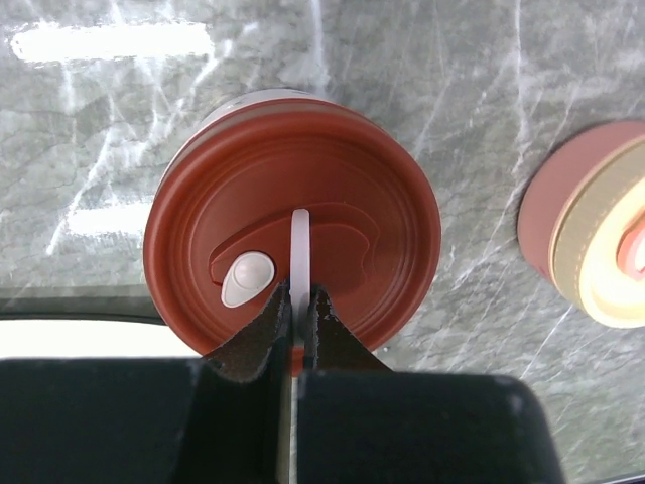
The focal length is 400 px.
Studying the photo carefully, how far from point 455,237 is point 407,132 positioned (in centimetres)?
8.1

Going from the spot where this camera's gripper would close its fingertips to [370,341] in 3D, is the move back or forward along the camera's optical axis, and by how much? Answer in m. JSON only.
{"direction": "forward", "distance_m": 0.020}

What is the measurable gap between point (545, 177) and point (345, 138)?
16.9cm

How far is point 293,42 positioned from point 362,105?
0.05 m

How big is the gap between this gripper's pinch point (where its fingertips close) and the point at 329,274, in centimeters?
1.1

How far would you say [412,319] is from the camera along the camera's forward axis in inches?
11.45

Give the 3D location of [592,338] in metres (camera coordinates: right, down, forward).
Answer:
(0.235, 0.081, 0.339)

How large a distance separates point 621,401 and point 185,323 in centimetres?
44.4

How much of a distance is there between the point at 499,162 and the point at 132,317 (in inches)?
9.41

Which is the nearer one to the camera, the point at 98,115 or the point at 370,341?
the point at 370,341

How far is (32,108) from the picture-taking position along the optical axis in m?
0.19

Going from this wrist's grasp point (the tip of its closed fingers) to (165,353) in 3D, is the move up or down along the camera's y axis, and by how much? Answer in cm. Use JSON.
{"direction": "down", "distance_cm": 4.9}

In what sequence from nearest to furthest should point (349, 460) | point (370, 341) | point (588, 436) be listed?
point (349, 460) → point (370, 341) → point (588, 436)

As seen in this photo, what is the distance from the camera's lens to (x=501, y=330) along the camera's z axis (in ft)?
1.03

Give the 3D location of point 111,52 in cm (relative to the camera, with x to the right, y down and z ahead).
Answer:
(-9.9, -9.0, 18.3)

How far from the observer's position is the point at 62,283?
0.23 m

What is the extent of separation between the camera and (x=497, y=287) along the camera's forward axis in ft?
0.96

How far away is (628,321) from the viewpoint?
0.24 m

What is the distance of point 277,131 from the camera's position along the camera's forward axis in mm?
127

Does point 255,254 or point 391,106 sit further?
point 391,106

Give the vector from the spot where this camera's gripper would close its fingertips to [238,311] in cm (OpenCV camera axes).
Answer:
(-2.6, 0.8, 0.5)

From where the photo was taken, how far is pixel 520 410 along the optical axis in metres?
0.03

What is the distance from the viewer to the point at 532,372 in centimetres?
34.4

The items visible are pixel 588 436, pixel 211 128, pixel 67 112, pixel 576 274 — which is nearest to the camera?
pixel 211 128

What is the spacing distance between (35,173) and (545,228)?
0.28 m

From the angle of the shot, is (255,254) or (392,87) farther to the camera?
(392,87)

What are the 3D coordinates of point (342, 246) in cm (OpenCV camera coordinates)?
(0.8, 0.1, 14.6)
